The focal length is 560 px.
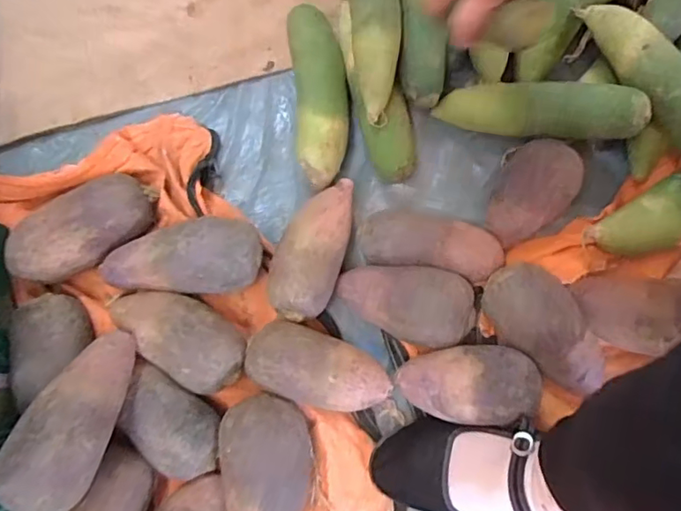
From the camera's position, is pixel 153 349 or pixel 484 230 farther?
pixel 484 230

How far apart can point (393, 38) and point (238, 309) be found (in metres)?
0.33

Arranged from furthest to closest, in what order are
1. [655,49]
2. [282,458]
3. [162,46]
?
[162,46], [655,49], [282,458]

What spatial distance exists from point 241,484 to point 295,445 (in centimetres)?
5.7

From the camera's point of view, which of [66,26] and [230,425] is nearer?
[230,425]

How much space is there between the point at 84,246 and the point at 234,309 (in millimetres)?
162

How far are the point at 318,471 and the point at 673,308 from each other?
36.5cm

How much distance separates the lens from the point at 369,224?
58.0 centimetres

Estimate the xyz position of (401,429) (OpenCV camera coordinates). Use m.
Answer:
(0.060, 0.171, 0.552)

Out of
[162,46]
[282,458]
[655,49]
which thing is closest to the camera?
[282,458]

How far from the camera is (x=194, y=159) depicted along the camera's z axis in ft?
2.10

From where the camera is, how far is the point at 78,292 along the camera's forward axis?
58.9 centimetres

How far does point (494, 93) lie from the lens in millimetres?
585

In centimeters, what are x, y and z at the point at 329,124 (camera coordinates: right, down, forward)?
(-1.2, -14.0, 60.1)

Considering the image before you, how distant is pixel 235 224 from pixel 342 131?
0.16 m

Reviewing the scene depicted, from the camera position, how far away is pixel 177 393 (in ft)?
1.76

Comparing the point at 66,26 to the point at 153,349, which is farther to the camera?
the point at 66,26

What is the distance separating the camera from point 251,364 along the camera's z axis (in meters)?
0.53

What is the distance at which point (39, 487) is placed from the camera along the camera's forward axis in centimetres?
43.7

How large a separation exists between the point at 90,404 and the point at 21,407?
80 mm

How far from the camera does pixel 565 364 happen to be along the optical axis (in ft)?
1.75

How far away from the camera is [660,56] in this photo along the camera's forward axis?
0.54 m

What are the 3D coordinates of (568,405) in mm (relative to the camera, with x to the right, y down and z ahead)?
(231, 152, 566)
